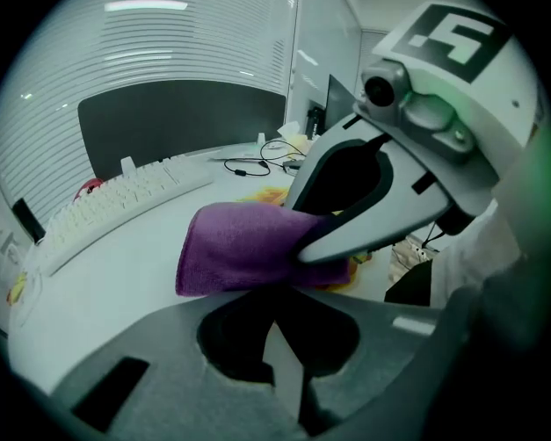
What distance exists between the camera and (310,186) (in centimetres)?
11.2

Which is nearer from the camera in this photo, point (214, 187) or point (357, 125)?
point (357, 125)

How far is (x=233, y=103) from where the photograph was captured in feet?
1.263

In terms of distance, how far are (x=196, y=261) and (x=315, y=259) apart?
0.087m

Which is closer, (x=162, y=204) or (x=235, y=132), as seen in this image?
(x=162, y=204)

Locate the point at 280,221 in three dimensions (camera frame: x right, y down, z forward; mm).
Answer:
(4, 1, 103)

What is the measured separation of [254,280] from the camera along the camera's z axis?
8.4cm

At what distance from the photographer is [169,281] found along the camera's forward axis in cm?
10.2

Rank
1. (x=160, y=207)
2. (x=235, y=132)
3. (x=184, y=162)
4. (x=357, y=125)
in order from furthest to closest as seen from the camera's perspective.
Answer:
(x=235, y=132) → (x=184, y=162) → (x=160, y=207) → (x=357, y=125)

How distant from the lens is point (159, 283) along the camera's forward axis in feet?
0.321

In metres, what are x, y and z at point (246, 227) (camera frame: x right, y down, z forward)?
(-0.020, 0.005, 0.092)

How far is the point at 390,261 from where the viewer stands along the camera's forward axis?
14.4 centimetres

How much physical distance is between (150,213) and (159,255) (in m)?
0.096

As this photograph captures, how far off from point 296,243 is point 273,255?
2.5 centimetres

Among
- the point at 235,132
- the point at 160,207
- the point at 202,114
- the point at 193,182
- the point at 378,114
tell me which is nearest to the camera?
the point at 378,114

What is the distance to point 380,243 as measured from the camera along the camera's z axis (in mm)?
73

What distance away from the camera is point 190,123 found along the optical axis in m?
0.326

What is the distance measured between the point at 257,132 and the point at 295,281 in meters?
0.649

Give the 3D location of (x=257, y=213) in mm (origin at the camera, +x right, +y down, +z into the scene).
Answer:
(-12, -4, 89)

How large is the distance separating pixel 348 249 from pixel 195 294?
0.108 m

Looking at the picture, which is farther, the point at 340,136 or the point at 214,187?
the point at 214,187

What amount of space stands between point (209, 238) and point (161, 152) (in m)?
0.449

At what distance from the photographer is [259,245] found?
0.317 feet
